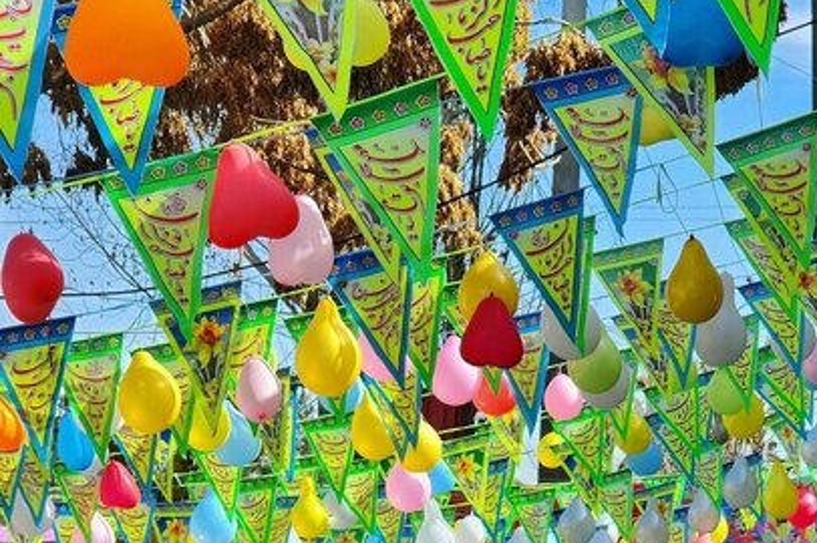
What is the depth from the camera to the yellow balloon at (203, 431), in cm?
1514.1
